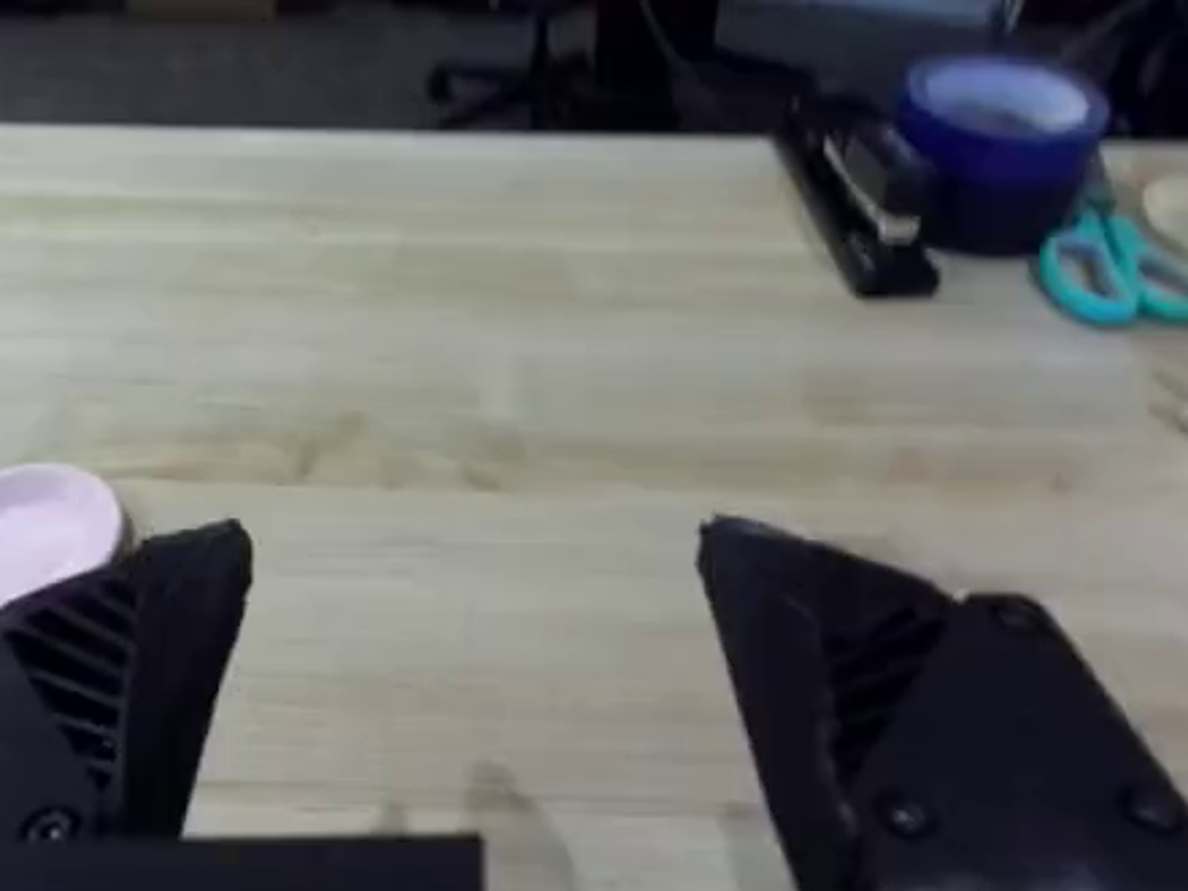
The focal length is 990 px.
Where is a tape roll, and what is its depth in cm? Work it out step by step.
Location: (1005, 120)
Opposite edges: (1003, 58), (1003, 255)
Span in the image = 255 − 58 = 197 px
True span ≈ 10.9 cm
Depth = focal length × true span / span in the image = 990 × 10.9 / 197 = 54.8 cm
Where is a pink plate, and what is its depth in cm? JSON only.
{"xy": [28, 527], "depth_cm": 38.3}
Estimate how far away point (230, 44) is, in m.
2.902
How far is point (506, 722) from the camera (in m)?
0.328
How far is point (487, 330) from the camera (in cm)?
48.0
